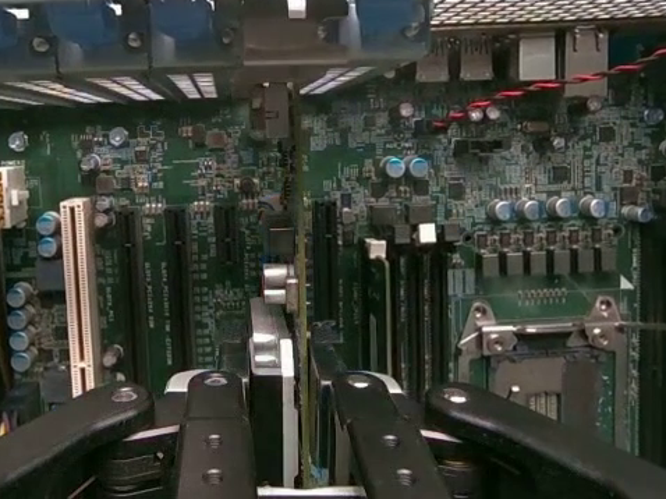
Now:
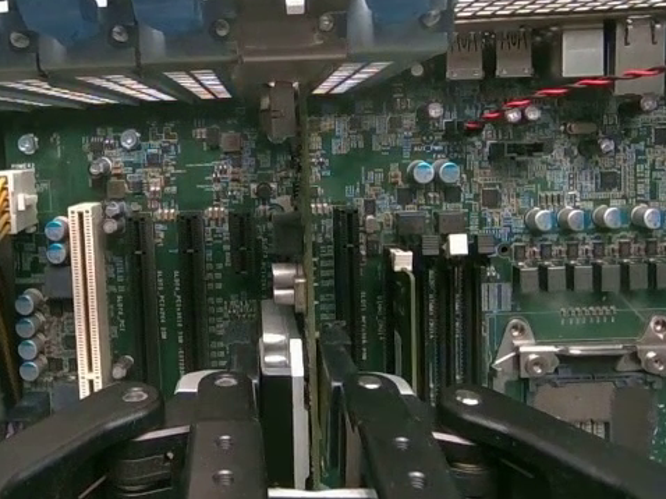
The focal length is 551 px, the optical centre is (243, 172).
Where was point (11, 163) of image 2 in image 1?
[1, 160]
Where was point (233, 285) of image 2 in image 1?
[218, 275]
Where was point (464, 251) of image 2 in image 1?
[433, 240]
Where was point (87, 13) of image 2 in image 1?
[107, 21]
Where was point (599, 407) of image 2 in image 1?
[552, 380]
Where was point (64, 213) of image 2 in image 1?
[55, 208]
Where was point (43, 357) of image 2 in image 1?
[34, 348]
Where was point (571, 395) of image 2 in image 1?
[528, 369]
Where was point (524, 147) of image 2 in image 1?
[486, 143]
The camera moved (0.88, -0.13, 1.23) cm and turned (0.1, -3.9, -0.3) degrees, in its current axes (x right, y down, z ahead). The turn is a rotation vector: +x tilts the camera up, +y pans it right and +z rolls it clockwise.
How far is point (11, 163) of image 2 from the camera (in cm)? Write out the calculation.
Same point in image 1: (1, 160)
Lens distortion: small
Corrected for the turn = (1, 160) rotated by (-0.1, 3.9, 0.3) degrees = (45, 160)
Disparity in x = 45 − 11 = 34 px
Pixels from centre = 45 − 243 = -198 px
Depth = (focal length × move right − pixels from centre × move ahead) ÷ disparity = (551 × 0.88 − (-198) × 1.23) ÷ 34 = (484.88 − (-243.54)) ÷ 34 = 728.42 ÷ 34 = 21.4 cm
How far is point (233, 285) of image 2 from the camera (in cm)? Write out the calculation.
Same point in image 1: (218, 275)
Lens distortion: small
Corrected for the turn = (218, 275) rotated by (-0.1, 3.9, 0.3) degrees = (255, 276)
Disparity in x = 255 − 233 = 22 px
Pixels from centre = 255 − 243 = 12 px
Depth = (focal length × move right − pixels from centre × move ahead) ÷ disparity = (551 × 0.88 − 12 × 1.23) ÷ 22 = (484.88 − 14.76) ÷ 22 = 470.12 ÷ 22 = 21.4 cm
